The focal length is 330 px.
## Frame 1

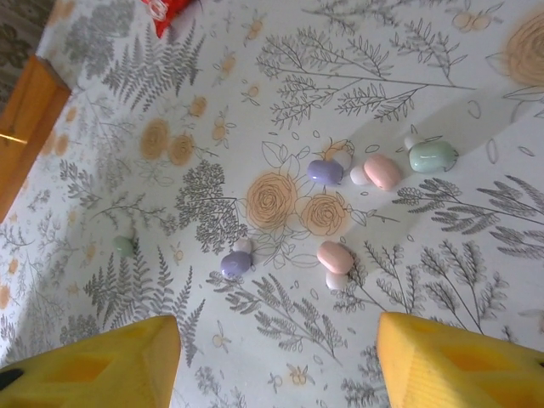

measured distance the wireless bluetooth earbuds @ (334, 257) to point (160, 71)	26 centimetres
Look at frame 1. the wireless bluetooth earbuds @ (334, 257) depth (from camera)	18 centimetres
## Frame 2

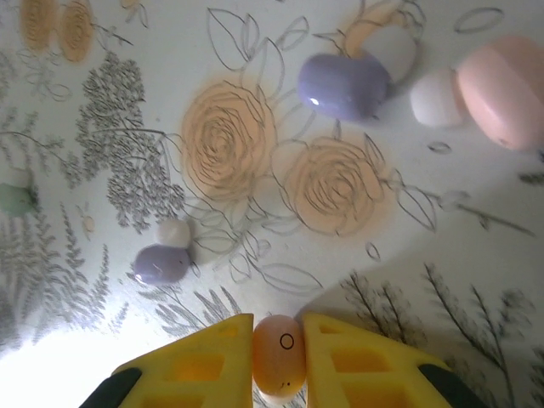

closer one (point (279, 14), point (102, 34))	Point (279, 14)
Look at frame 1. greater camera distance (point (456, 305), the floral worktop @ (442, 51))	The floral worktop @ (442, 51)
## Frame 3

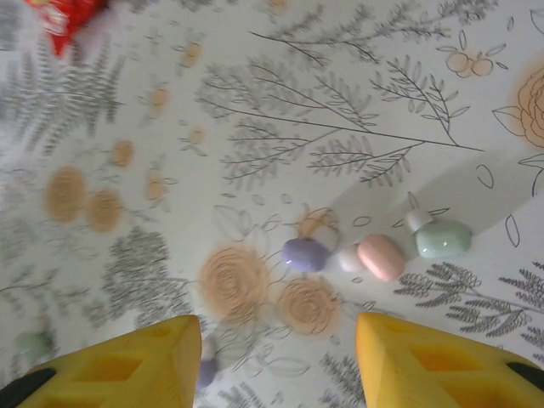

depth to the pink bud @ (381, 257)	14 centimetres
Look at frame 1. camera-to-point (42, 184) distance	41 centimetres
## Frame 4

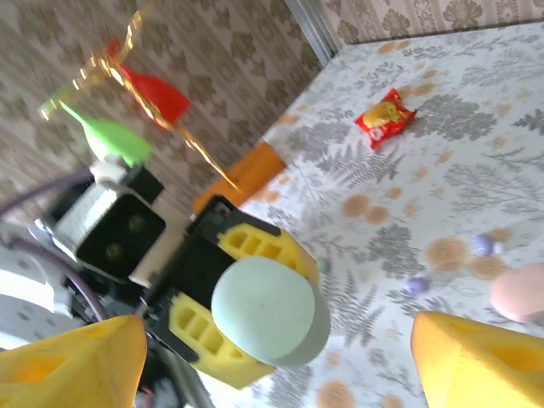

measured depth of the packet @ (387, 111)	53 centimetres
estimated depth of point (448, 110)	48 centimetres
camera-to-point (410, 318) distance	34 centimetres
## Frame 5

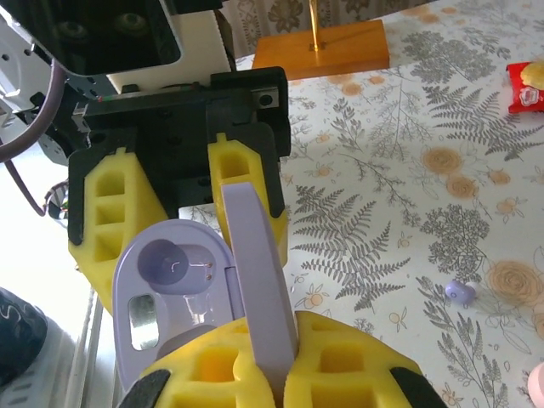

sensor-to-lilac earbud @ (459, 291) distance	26 centimetres
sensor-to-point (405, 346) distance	26 centimetres
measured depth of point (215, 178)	13 centimetres
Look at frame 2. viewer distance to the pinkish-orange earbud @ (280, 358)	8 centimetres
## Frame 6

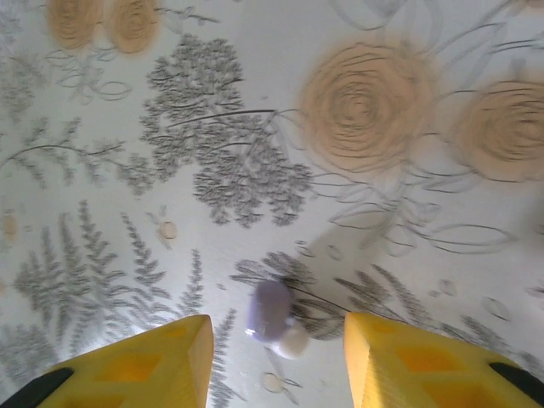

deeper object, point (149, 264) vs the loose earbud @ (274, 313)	Point (149, 264)
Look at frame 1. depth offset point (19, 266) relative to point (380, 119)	20 centimetres
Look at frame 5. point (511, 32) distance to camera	48 centimetres
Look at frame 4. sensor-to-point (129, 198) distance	16 centimetres
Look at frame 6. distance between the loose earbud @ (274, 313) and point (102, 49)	14 centimetres
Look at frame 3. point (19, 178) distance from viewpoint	25 centimetres
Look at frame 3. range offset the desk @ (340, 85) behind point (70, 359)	10 centimetres
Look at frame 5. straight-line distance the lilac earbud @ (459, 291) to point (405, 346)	6 centimetres
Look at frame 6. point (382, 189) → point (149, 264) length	11 centimetres
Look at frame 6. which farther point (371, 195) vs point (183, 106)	Point (183, 106)
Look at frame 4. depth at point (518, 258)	31 centimetres
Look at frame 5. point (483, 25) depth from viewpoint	51 centimetres
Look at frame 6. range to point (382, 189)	10 centimetres
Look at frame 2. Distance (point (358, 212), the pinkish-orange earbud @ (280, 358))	4 centimetres
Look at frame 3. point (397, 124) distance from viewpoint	16 centimetres
